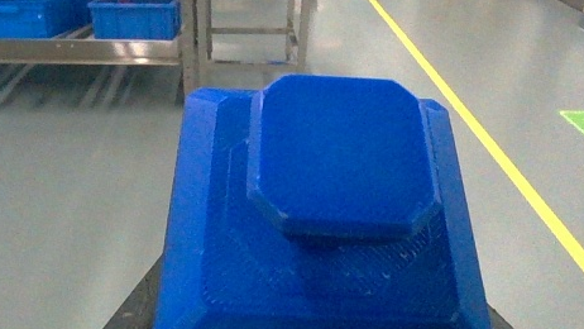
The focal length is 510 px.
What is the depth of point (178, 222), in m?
0.070
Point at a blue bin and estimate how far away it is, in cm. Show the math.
Pixel: (135, 12)
Opposite edges: (91, 12), (178, 12)
Span in pixels = 178 - 91 = 87 px
True span ~ 35.1 cm
Depth = focal length * true span / span in pixels = 510 * 35.1 / 87 = 205.8 cm
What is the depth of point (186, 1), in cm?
215.8
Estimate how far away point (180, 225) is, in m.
0.069
